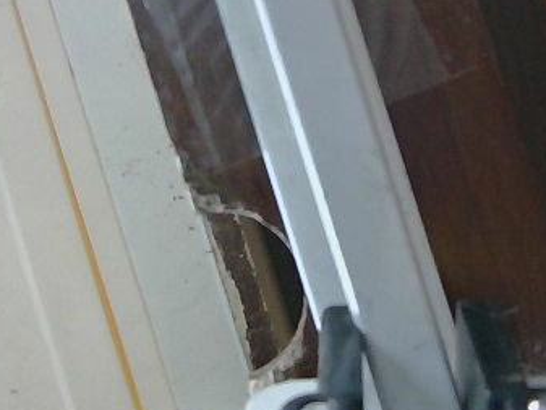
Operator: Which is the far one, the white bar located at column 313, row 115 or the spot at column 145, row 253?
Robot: spot at column 145, row 253
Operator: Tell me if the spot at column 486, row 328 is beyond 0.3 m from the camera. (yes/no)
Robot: No.
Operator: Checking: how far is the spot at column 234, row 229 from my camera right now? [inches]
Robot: 10.4
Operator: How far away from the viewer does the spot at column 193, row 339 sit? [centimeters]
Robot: 27.1
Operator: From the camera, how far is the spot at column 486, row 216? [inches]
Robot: 10.3
